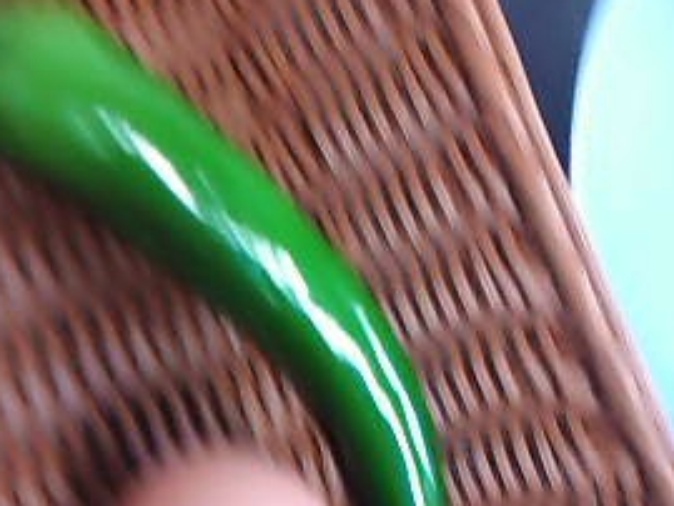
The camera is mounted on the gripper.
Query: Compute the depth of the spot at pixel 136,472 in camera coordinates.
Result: 23.6 cm.
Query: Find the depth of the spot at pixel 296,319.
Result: About 23.0 cm from the camera.
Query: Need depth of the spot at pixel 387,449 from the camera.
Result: 23.9 cm from the camera.
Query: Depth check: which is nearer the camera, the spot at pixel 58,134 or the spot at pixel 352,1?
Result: The spot at pixel 58,134 sits closer.
